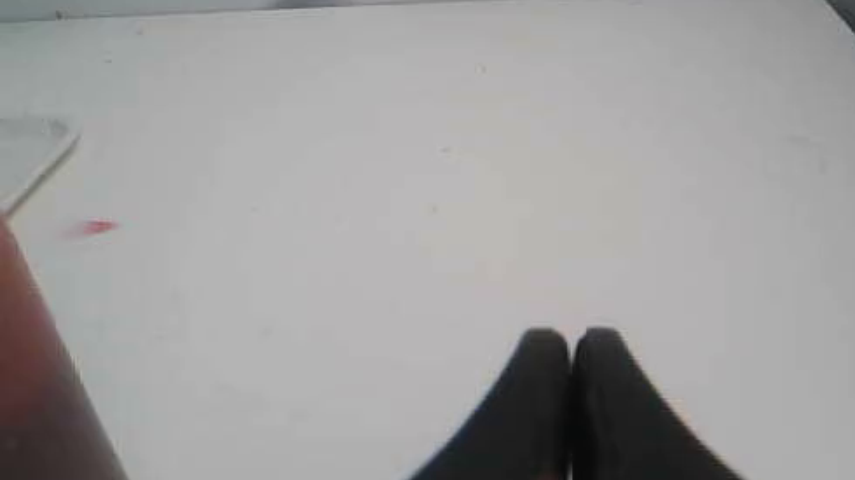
Measured along the approach axis, the fingertips are short of the bottle @ column 44, row 459 by 0.107 m.
The in-plane displacement between the gripper axis and the bottle @ column 44, row 459 amounts to 0.147 m to the left and 0.083 m down.
